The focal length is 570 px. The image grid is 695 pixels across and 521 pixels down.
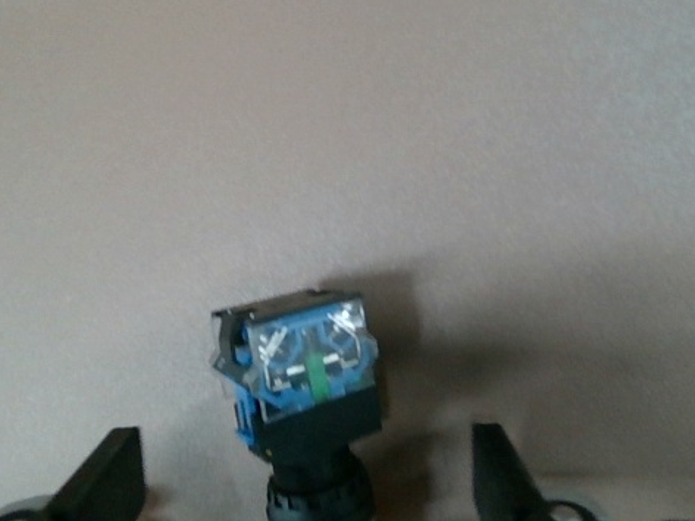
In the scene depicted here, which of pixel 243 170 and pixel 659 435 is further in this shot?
pixel 243 170

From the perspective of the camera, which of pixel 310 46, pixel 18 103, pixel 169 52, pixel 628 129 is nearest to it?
pixel 628 129

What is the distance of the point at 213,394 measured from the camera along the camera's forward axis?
19.4 centimetres

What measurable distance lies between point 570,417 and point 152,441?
14.3 cm

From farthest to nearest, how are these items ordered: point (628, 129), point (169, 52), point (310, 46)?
point (169, 52)
point (310, 46)
point (628, 129)

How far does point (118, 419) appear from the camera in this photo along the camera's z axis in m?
0.213

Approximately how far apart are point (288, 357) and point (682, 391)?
9.5cm

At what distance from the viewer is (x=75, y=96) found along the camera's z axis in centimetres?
20.6

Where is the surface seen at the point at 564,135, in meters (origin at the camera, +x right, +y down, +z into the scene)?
(0.055, -0.032, 0.143)

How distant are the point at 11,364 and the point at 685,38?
258 mm

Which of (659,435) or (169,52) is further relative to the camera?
(169,52)

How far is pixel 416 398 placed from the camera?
0.166 meters

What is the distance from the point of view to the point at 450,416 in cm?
16.2

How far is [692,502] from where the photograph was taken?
13.9 cm

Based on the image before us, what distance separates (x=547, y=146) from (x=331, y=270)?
7.1 centimetres

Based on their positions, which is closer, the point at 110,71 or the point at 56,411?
the point at 110,71

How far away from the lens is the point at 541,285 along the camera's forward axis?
149mm

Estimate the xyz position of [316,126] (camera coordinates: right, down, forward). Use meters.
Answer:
(-0.009, -0.040, 0.170)

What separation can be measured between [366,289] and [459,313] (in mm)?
28

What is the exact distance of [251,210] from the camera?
18.1 cm

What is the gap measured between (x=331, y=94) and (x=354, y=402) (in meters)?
0.088

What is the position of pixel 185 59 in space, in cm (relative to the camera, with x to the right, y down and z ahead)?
(-5.4, -6.7, 18.6)

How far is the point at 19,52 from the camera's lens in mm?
215
